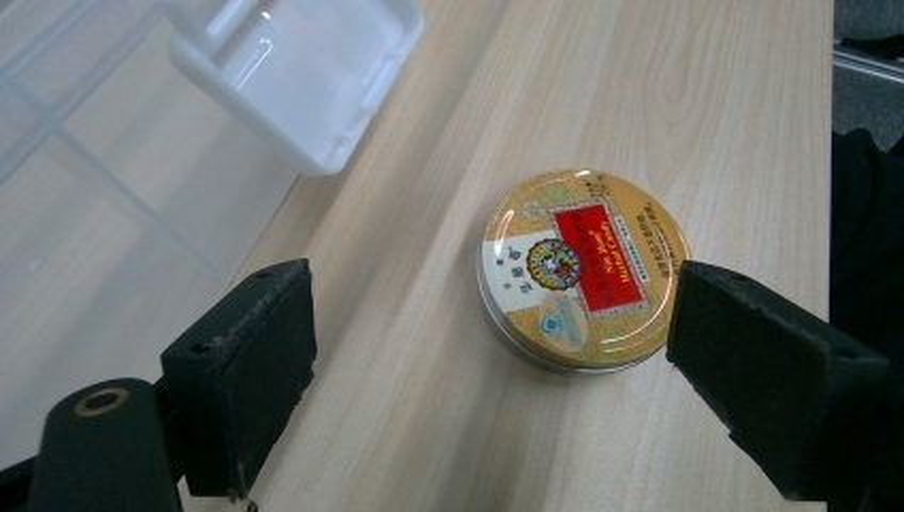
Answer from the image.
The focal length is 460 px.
The width across the round emblem near x=553, y=261 works out to 1.8 cm.
From the lens, the round emblem near x=553, y=261 is about 15.0 cm away.
